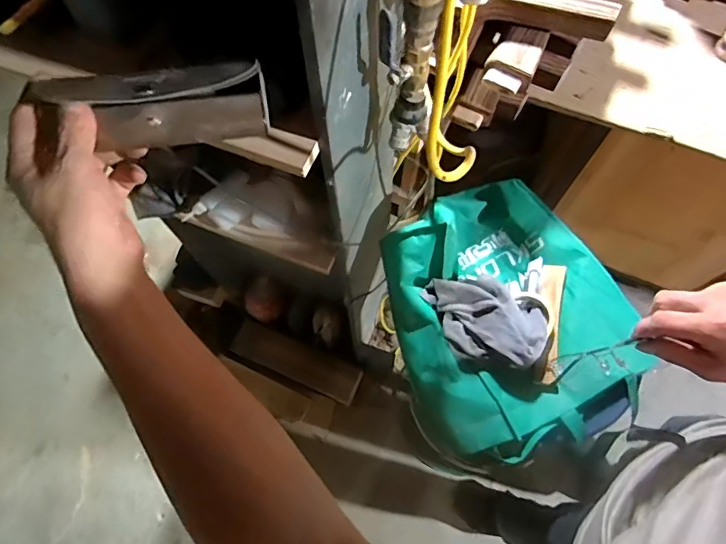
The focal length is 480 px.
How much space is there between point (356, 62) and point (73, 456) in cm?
160.4

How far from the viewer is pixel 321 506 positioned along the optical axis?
319 mm

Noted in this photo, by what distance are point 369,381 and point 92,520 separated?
873 millimetres

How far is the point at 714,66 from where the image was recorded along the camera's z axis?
91.6 cm

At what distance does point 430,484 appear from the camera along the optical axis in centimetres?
137.2

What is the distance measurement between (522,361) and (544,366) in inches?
2.15

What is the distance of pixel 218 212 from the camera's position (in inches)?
27.53

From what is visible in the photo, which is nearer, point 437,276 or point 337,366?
point 437,276

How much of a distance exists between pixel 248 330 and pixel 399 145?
106.8 centimetres

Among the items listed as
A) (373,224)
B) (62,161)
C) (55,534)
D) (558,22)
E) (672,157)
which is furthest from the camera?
(55,534)

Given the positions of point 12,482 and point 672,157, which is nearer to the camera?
point 672,157

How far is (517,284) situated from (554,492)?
0.968 metres

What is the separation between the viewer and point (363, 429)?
1.441m

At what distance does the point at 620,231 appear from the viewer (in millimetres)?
1360

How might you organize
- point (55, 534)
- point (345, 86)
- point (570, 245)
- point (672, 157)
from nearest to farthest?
point (345, 86) → point (570, 245) → point (672, 157) → point (55, 534)

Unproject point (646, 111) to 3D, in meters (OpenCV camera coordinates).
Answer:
(0.501, -0.285, 0.853)

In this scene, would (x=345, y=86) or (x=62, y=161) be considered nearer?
(x=62, y=161)

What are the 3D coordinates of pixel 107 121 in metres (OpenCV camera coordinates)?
(-0.185, -0.109, 0.349)

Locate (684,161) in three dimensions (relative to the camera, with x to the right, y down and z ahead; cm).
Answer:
(71.9, -24.7, 107.7)

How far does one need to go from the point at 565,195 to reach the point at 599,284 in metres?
0.680

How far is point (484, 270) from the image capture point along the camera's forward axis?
78.0 cm

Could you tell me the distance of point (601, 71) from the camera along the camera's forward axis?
0.897 m

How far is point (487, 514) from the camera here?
4.407 ft
